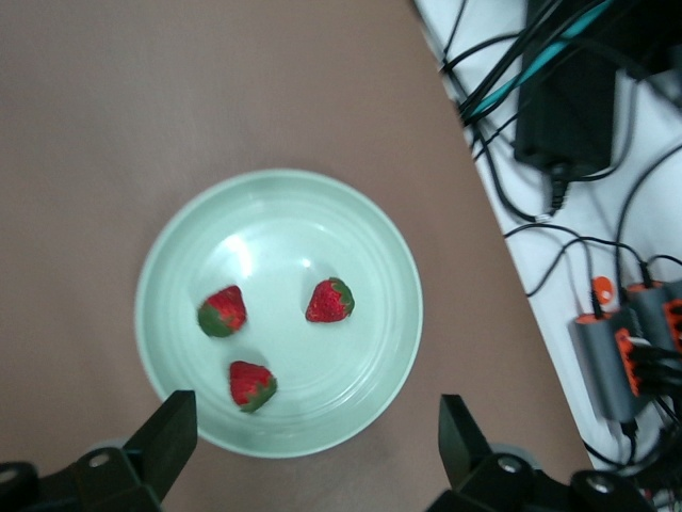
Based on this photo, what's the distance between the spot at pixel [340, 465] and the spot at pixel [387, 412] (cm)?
Close to 5.4 cm.
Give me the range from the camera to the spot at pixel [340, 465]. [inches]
It's about 12.4 in away.
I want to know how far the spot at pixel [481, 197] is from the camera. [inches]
Roughly 14.2 in from the viewpoint.
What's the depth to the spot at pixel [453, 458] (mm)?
About 129 mm.
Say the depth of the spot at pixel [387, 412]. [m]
About 0.328 m.
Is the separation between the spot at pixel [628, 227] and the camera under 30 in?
Yes.
